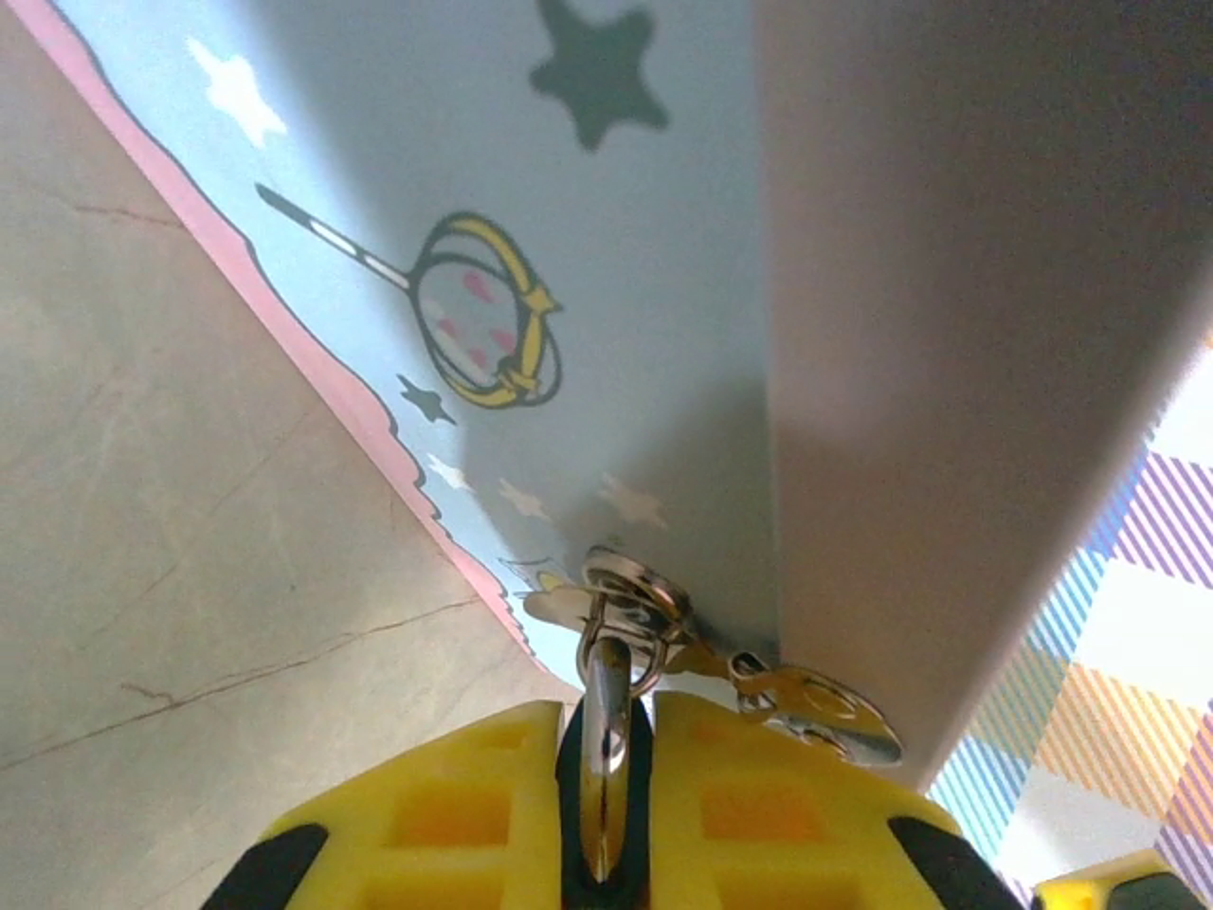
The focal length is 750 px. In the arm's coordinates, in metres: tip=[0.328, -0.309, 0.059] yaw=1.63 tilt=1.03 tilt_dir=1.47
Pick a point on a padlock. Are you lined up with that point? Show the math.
Padlock: pixel (607, 730)
Where the gripper would land if it went straight down: (377, 623)
Gap right in the picture: about -0.008 m, ignoring height (the point only appears right of the landing spot because of the viewpoint)
Gap up in the picture: about 0.016 m, ignoring height (the point only appears below the landing spot because of the viewpoint)
Picture right, in the arm's axes = (cos(yaw), sin(yaw)) = (cos(1.63), sin(1.63)) = (-0.059, 0.998)
Picture up, in the arm's axes = (-sin(yaw), cos(yaw)) = (-0.998, -0.059)
Move = gap right * picture right + gap up * picture up = -0.008 * (-0.059, 0.998) + 0.016 * (-0.998, -0.059) = (-0.015, -0.009) m
Goal = tip + move = (0.328, -0.309) + (-0.015, -0.009) = (0.313, -0.318) m
Distance to move = sqrt((-0.015)^2 + (-0.009)^2) = 0.017 m
Lined up (within 0.02 m)? 0.017 < 0.02, so yes
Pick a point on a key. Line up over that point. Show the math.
Key: pixel (825, 706)
Where the gripper would land if it went straight down: (377, 623)
Gap right in the picture: about 0.007 m
Gap up in the picture: about 0.014 m, ignoring height (the point only appears below the landing spot because of the viewpoint)
Picture right, in the arm's axes = (cos(yaw), sin(yaw)) = (cos(1.63), sin(1.63)) = (-0.059, 0.998)
Picture up, in the arm's axes = (-sin(yaw), cos(yaw)) = (-0.998, -0.059)
Move = gap right * picture right + gap up * picture up = 0.007 * (-0.059, 0.998) + 0.014 * (-0.998, -0.059) = (-0.014, 0.006) m
Goal = tip + move = (0.328, -0.309) + (-0.014, 0.006) = (0.314, -0.303) m
Distance to move = sqrt((-0.014)^2 + 0.006^2) = 0.015 m
Lined up already (within 0.02 m)? 0.015 < 0.02, so yes
